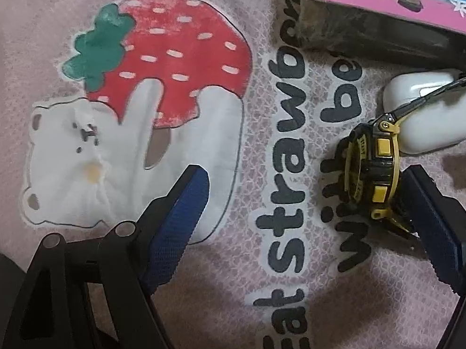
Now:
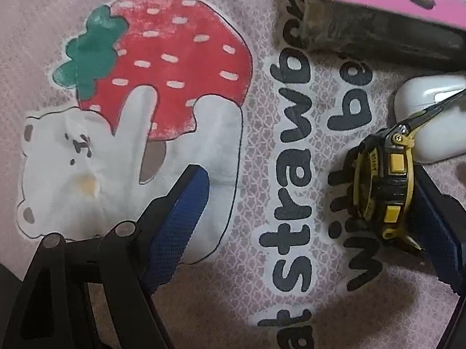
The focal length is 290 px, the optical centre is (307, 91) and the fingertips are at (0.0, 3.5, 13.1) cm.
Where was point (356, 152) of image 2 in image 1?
[346, 142]
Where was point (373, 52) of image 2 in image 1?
[363, 50]
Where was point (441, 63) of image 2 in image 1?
[427, 61]
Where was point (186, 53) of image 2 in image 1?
[190, 49]
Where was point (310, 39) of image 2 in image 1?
[305, 38]
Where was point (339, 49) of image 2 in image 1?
[332, 48]
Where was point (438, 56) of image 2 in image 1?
[424, 54]
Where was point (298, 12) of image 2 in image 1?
[294, 13]
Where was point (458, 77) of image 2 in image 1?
[444, 74]
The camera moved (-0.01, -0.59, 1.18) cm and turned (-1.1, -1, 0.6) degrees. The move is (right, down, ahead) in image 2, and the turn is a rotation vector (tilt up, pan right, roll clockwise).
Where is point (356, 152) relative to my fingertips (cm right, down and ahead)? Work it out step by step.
Same point in image 1: (346, 142)
Lens distortion: too large to triangulate
Depth by eye ≈ 13.0 cm
Right of the camera = (x − centre x) × depth / focal length = (356 − 307) × 13.0 / 290 = 2.2 cm
Down from the camera = (y − centre y) × depth / focal length = (152 − 91) × 13.0 / 290 = 2.7 cm
From the fingertips = (right, down, depth) − fingertips = (2.2, 2.7, 13.0) − (0.0, 3.5, 13.1) = (2.2, -0.8, -0.1) cm
Between the fingers? maybe
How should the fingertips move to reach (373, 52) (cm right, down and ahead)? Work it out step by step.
Same point in image 1: (363, 50)
Lens distortion: small
Corrected for the turn = (363, 50) rotated by (1.1, 1, -0.6) degrees = (368, 44)
Parallax in y = 44 − 52 = -8 px, too small to triangulate
Depth by eye ≈ 14.2 cm
Right of the camera = (x − centre x) × depth / focal length = (373 − 307) × 14.2 / 290 = 3.2 cm
Down from the camera = (y − centre y) × depth / focal length = (52 − 91) × 14.2 / 290 = -1.9 cm
From the fingertips = (right, down, depth) − fingertips = (3.2, -1.9, 14.2) − (0.0, 3.5, 13.1) = (3.2, -5.4, 1.1) cm
Between the fingers? no
